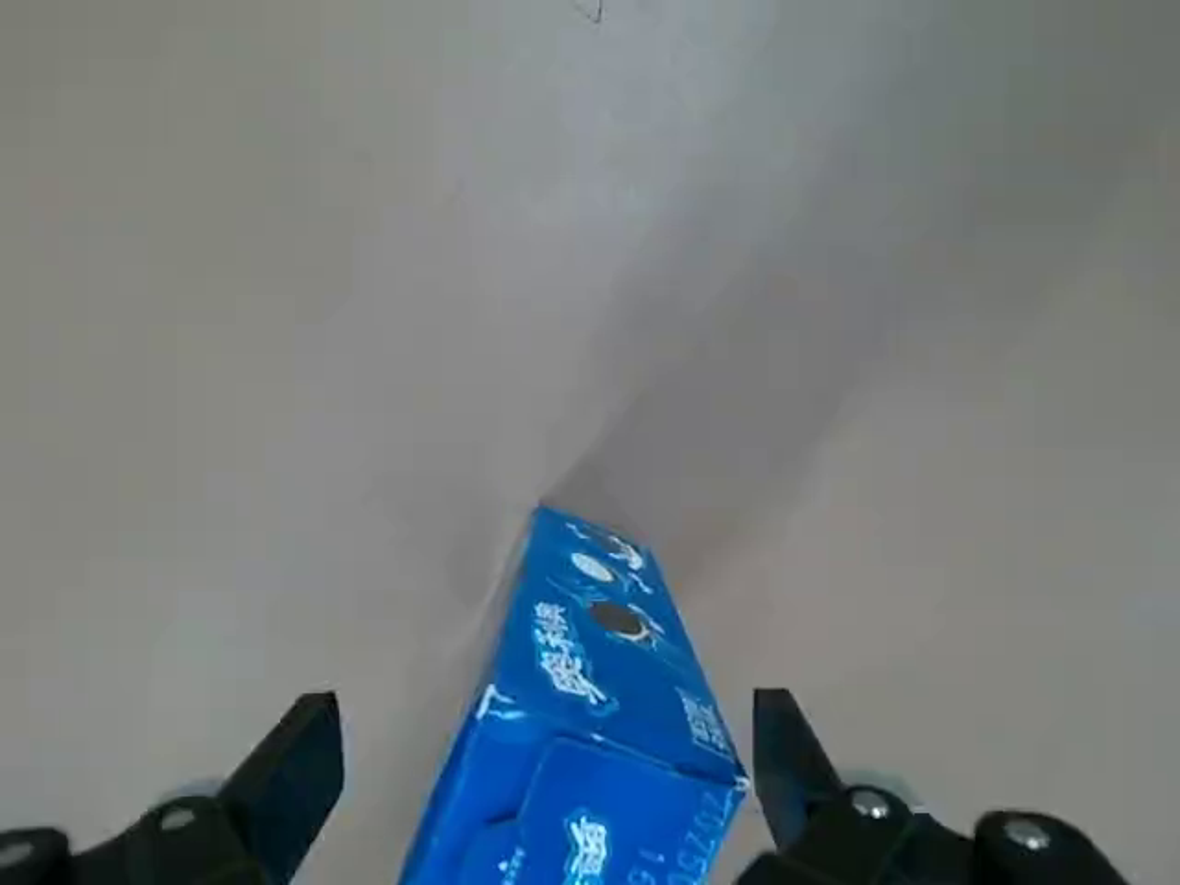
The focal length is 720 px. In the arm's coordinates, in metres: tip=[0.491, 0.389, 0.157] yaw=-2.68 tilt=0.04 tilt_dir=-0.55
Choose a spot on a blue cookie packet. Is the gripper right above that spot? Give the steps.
Blue cookie packet: pixel (600, 673)
Where the gripper would land: (553, 695)
Offset right in the picture: about 0.010 m
Offset up in the picture: about 0.006 m
Picture right, in the arm's axes = (cos(yaw), sin(yaw)) = (cos(-2.68), sin(-2.68)) = (-0.895, -0.445)
Picture up, in the arm's axes = (-sin(yaw), cos(yaw)) = (0.445, -0.895)
Move = offset right * picture right + offset up * picture up = 0.010 * (-0.895, -0.445) + 0.006 * (0.445, -0.895) = (-0.006, -0.010) m
Goal = tip + move = (0.491, 0.389) + (-0.006, -0.010) = (0.485, 0.379) m
Length of the move = sqrt((-0.006)^2 + (-0.010)^2) = 0.012 m
Lined up (within 0.02 m)? 0.012 < 0.02, so yes
